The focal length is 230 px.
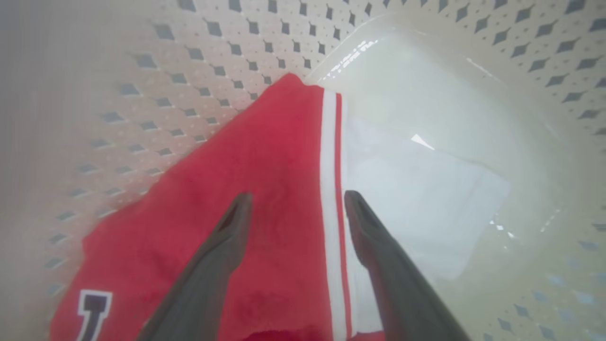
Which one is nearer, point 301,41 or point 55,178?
point 55,178

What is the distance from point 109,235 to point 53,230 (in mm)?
25

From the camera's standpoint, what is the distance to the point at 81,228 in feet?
0.405

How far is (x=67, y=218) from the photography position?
0.113m

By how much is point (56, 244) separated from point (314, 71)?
196mm

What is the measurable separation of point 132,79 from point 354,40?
14.7 centimetres

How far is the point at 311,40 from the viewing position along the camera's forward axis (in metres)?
0.161

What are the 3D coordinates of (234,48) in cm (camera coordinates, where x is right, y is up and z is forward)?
(-4.2, 7.7, 13.3)

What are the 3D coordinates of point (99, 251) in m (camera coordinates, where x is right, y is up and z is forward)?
(-0.117, -0.040, 0.124)

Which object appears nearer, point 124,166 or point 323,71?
point 124,166

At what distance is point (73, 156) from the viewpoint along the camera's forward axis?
100 mm

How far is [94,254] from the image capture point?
12.3cm

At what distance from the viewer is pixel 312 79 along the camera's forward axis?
0.601 ft

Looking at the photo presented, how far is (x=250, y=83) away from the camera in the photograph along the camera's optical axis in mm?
163

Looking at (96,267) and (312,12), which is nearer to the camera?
(96,267)

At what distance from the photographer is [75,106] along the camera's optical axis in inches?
3.52

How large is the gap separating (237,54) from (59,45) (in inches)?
3.30
